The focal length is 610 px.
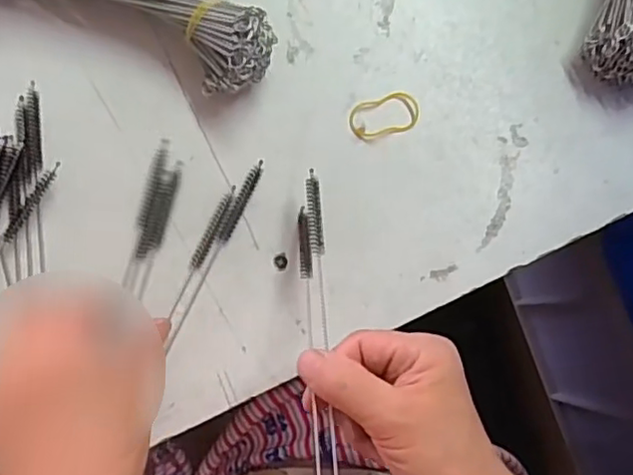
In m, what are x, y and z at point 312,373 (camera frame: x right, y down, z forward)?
(-0.002, 0.065, 0.291)

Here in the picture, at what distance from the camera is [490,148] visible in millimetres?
392

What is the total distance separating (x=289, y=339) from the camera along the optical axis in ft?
1.21

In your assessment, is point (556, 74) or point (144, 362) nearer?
point (144, 362)

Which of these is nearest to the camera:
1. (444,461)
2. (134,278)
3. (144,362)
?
(444,461)

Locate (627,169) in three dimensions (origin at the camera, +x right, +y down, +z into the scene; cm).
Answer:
(20.3, -4.5, 40.0)

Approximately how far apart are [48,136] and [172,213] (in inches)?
3.48

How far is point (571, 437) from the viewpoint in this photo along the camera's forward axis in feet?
2.28

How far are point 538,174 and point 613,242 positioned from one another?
102 millimetres

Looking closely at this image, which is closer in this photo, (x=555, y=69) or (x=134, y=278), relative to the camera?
(x=134, y=278)

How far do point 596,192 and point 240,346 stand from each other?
0.809 feet

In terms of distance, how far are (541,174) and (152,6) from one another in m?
0.26

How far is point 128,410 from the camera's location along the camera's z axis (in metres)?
0.29

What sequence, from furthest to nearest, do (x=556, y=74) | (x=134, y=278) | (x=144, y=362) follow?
(x=556, y=74)
(x=134, y=278)
(x=144, y=362)

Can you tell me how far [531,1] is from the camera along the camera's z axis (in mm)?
409

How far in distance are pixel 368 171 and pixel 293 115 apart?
2.30 inches

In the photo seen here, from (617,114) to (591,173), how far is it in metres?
0.04

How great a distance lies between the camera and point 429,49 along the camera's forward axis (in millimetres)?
395

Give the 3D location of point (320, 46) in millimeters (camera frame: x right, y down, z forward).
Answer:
(2, -122, 391)

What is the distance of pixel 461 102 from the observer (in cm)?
39.2

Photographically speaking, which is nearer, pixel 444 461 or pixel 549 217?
pixel 444 461

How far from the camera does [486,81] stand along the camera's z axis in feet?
1.30

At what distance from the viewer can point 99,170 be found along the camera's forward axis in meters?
0.37
